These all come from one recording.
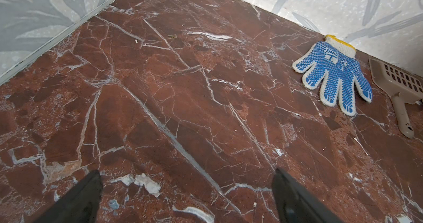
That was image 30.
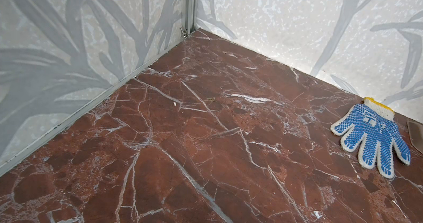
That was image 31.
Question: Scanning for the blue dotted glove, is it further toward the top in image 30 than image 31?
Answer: yes

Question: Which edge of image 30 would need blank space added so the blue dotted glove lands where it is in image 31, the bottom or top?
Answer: top

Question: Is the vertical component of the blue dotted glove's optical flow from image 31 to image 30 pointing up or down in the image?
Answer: up

